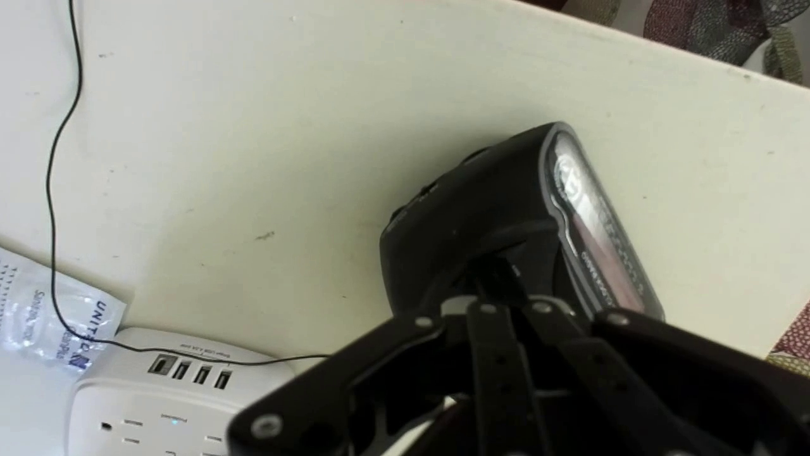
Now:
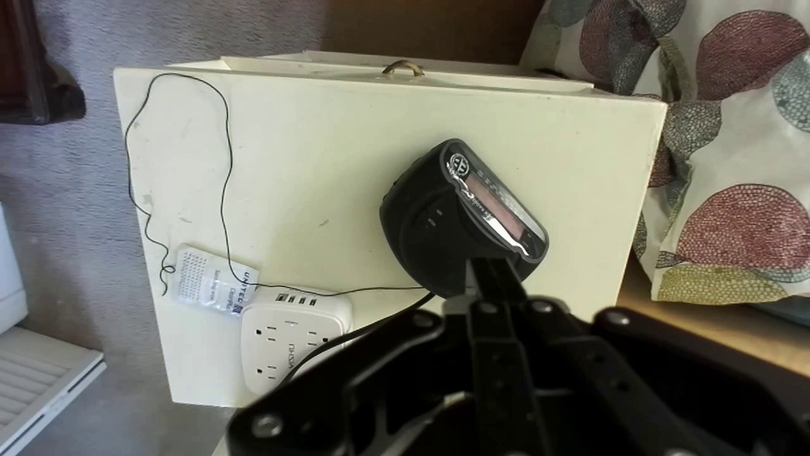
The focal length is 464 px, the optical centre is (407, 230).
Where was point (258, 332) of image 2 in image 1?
[105, 426]
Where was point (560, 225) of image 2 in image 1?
[678, 301]
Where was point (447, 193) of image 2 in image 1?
[540, 236]
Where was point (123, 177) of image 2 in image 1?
out of view
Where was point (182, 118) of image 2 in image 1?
out of view
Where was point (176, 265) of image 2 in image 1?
out of view
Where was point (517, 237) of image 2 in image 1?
hidden
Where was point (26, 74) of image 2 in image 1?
out of view
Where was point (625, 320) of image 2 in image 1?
on the gripper
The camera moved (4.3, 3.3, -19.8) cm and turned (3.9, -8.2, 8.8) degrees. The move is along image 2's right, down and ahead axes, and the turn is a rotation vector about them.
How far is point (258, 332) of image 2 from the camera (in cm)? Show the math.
In image 1: (105, 426)
Lens distortion: small
With the camera's turn undone = (105, 426) rotated by (-3.9, 8.2, -8.8) degrees = (217, 486)
Parallax in y = 486 - 332 = 154 px
Pixels from centre = 486 - 230 = 256 px
Depth = (focal length * move down - pixels from centre * move ahead) / parallax = (464 * 3.3 - 256 * (-19.8)) / 154 = (1531.2 - (-5068.8)) / 154 = 6600 / 154 = 42.9 cm
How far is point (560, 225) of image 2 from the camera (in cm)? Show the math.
In image 1: (678, 301)
Lens distortion: small
With the camera's turn undone = (678, 301) rotated by (-3.9, 8.2, -8.8) degrees = (791, 290)
Parallax in x = 791 - 560 = 231 px
Pixels from centre = 791 - 407 = 384 px
Depth = (focal length * move right - pixels from centre * move ahead) / parallax = (464 * 4.3 - 384 * (-19.8)) / 231 = (1995.2 - (-7603.2)) / 231 = 9598.4 / 231 = 41.6 cm
